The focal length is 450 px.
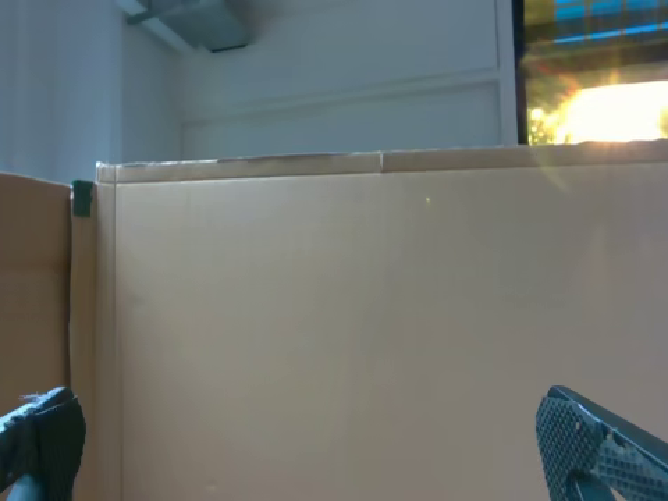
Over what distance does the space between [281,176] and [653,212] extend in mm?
540

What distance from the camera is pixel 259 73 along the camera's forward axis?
2615mm

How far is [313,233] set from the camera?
2.396 ft

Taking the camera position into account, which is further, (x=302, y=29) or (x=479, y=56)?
(x=302, y=29)

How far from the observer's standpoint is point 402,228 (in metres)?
0.700

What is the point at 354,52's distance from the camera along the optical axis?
239.5 cm

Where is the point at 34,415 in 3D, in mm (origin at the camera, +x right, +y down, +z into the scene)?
(-54, 30, 78)

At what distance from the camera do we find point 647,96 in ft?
6.956

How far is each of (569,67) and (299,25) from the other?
1.409 meters

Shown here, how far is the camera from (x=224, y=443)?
76.0cm

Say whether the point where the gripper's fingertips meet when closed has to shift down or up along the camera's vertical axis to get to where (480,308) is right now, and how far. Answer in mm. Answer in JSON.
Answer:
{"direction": "down", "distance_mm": 52}

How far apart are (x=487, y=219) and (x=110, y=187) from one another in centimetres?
65.0

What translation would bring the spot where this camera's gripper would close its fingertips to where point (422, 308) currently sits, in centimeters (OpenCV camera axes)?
(13.9, 5.4, 59.9)

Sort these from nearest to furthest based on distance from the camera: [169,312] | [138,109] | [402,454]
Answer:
[402,454] → [169,312] → [138,109]

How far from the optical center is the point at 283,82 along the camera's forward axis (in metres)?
2.559

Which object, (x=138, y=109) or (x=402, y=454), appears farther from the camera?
(x=138, y=109)

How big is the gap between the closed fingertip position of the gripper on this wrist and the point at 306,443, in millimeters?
695

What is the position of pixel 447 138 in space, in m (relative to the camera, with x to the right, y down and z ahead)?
(0.548, -0.544, 2.215)

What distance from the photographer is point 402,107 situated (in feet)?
7.529

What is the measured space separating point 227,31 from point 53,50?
94.6 cm

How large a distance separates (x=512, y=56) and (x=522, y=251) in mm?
1744

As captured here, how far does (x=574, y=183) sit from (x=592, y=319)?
0.194 m

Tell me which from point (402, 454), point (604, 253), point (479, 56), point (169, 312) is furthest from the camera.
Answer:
point (479, 56)

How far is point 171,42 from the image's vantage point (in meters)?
2.709

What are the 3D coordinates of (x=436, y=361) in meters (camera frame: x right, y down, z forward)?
(0.154, 0.167, 0.689)

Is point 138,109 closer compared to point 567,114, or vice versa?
point 567,114

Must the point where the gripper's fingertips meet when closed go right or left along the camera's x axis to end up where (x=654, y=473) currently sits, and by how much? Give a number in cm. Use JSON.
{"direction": "right", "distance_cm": 5.1}
